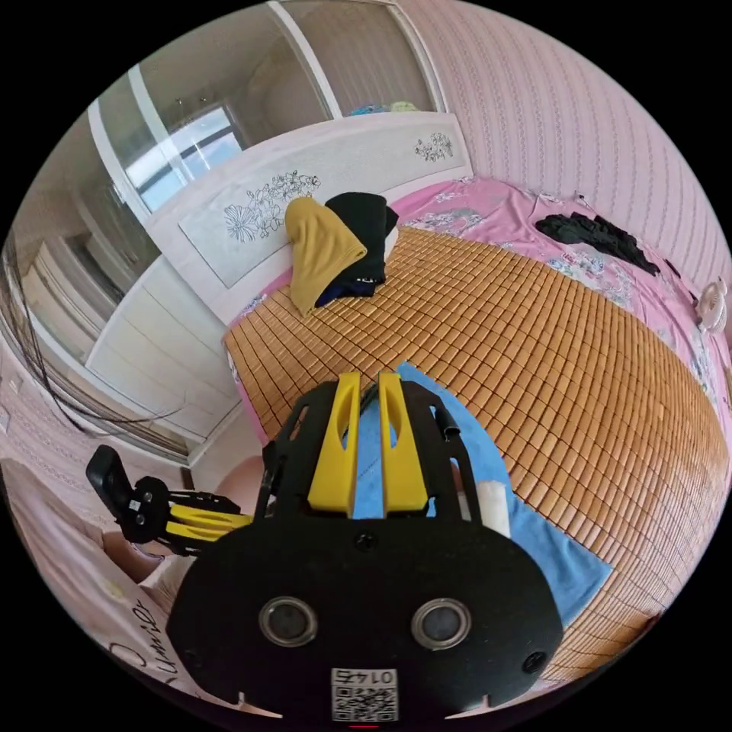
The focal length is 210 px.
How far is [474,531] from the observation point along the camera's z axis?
44mm

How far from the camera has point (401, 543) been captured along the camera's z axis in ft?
0.142

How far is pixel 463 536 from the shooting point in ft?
0.141

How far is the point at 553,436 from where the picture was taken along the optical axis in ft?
0.967
